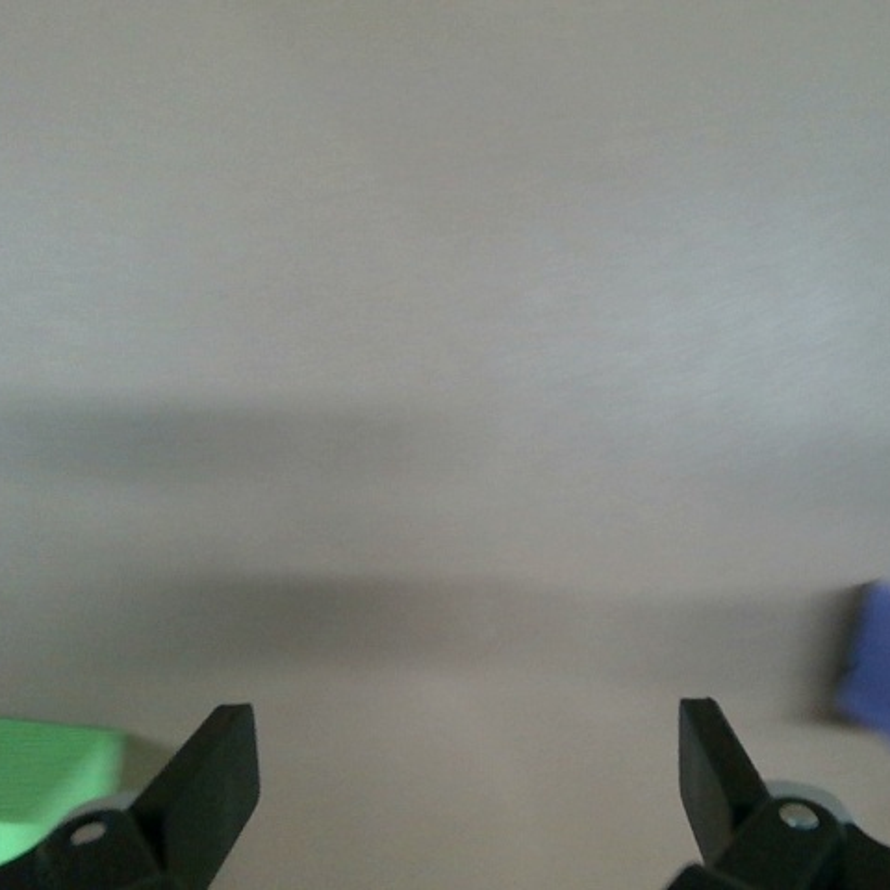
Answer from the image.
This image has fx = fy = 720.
Question: How far apart are the fingertips and the green block seen at x=0, y=779?
Answer: 20.5 cm

